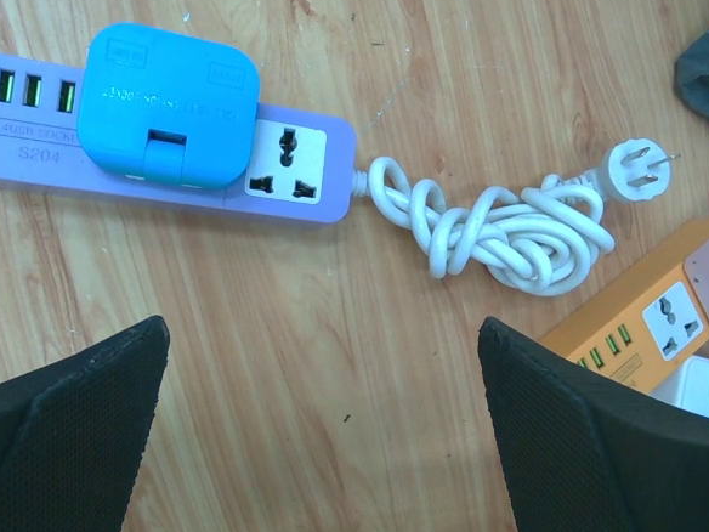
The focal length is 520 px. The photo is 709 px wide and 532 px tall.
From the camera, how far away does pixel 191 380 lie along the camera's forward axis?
0.246m

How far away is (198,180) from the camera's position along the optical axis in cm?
20.5

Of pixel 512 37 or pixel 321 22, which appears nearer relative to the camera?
pixel 321 22

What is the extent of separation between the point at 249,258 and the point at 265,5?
12.7 centimetres

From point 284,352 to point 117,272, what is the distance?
0.286ft

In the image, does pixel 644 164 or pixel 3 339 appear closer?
pixel 3 339

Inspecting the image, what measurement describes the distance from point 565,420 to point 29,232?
22.8 centimetres

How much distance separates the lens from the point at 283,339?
10.21 inches

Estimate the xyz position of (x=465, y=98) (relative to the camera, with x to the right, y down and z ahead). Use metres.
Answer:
(0.062, -0.093, 0.291)

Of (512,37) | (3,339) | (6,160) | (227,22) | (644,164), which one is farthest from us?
(512,37)

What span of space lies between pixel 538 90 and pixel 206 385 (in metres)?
0.246

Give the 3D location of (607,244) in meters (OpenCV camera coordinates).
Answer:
(0.125, -0.011, 0.261)

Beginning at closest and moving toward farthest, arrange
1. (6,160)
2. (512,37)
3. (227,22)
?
(6,160) < (227,22) < (512,37)

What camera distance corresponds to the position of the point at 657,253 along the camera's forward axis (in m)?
0.320

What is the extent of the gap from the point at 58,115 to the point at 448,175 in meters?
0.189

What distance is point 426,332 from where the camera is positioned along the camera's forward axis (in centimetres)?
28.3

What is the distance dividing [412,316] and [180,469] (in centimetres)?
13.7

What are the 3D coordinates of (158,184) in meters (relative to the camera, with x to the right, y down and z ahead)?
(-0.080, -0.033, 0.211)

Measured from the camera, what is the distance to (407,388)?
279 mm

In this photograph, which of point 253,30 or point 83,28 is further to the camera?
point 253,30

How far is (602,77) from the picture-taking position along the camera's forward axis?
319 mm

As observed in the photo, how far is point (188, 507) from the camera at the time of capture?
24.5 cm

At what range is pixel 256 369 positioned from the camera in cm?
25.5
